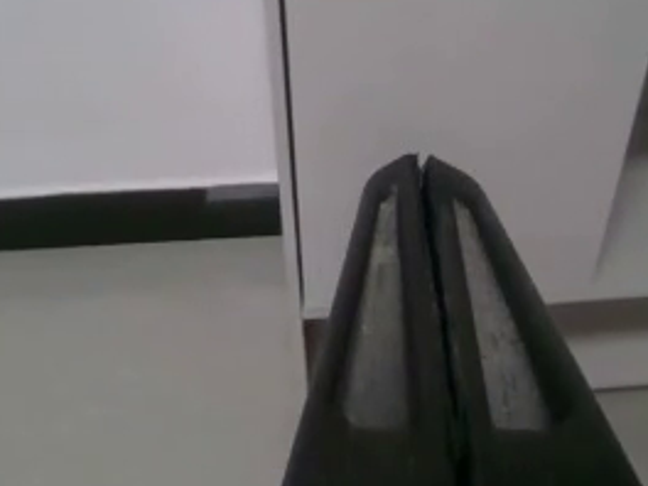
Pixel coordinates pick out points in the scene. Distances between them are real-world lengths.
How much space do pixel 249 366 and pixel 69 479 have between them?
0.524 feet

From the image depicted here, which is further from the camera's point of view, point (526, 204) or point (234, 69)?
point (234, 69)

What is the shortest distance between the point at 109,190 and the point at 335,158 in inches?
12.75

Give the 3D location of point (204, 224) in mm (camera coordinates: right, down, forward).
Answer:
(-113, -18, 753)

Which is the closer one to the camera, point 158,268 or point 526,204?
point 526,204

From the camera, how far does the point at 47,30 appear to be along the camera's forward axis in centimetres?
63.4

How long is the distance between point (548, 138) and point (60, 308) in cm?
45.1

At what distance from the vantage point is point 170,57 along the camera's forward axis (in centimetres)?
65.5

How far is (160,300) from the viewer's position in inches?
28.17

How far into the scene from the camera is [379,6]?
1.345 feet

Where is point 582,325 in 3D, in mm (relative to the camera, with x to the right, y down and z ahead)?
(225, 72, 693)

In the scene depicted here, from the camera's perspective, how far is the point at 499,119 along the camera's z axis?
0.463 metres

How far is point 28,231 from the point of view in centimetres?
73.7

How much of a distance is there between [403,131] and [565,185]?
11.8cm

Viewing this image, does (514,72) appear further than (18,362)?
No

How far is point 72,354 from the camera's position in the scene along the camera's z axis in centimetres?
67.6

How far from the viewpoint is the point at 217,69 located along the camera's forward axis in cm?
66.5

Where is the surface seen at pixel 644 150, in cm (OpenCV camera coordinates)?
(27.8, -8.1, 68.5)

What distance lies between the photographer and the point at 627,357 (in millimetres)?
676

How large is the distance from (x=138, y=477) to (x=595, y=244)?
14.60 inches

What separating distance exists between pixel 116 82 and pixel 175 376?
248mm
